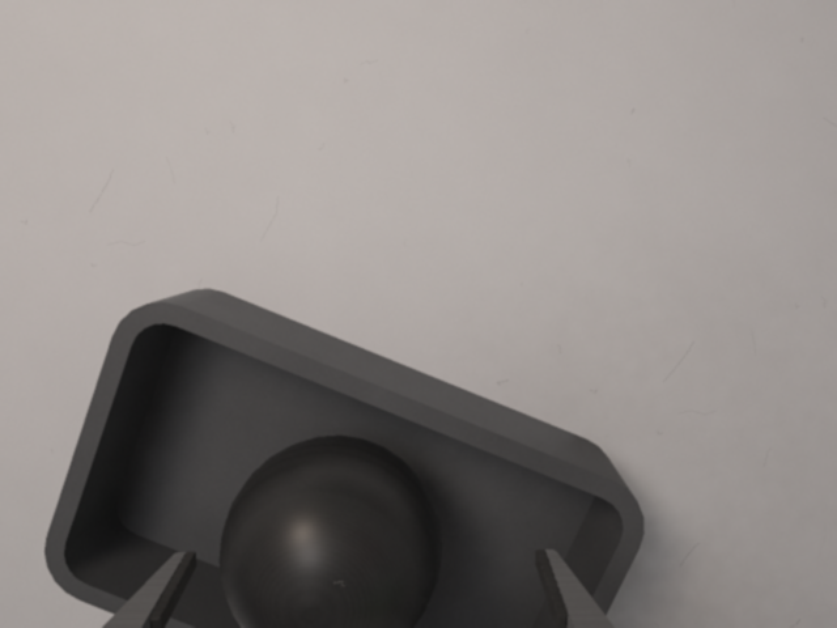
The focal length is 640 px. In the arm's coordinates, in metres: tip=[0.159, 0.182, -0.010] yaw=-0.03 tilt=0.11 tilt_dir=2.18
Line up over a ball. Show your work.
Ball: at (331, 539)
Spot straight below the gripper: (371, 537)
Error right in the picture ≈ -0.010 m
Error up in the picture ≈ 0.001 m
Picture right, in the arm's axes = (cos(yaw), sin(yaw)) = (cos(-0.03), sin(-0.03)) = (1.000, -0.030)
Picture up, in the arm's axes = (-sin(yaw), cos(yaw)) = (0.030, 1.000)
Move = error right · picture right + error up · picture up = -0.010 · (1.000, -0.030) + 0.001 · (0.030, 1.000) = (-0.010, 0.001) m
New position = tip + move = (0.159, 0.182) + (-0.010, 0.001) = (0.149, 0.183) m
Distance to move = √((-0.010)² + 0.001²) = 0.010 m
Lined up to begin with (within 0.02 m)? 0.010 < 0.02, so yes
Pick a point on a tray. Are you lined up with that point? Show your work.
Tray: at (242, 410)
Spot straight below the gripper: (371, 537)
Error right in the picture ≈ -0.052 m
Error up in the picture ≈ 0.015 m
Picture right, in the arm's axes = (cos(yaw), sin(yaw)) = (cos(-0.03), sin(-0.03)) = (1.000, -0.030)
Picture up, in the arm's axes = (-sin(yaw), cos(yaw)) = (0.030, 1.000)
Move = error right · picture right + error up · picture up = -0.052 · (1.000, -0.030) + 0.015 · (0.030, 1.000) = (-0.052, 0.017) m
New position = tip + move = (0.159, 0.182) + (-0.052, 0.017) = (0.107, 0.199) m
Distance to move = √((-0.052)² + 0.017²) = 0.055 m
Lined up (within 0.02 m)? 0.055 ≥ 0.02, so no
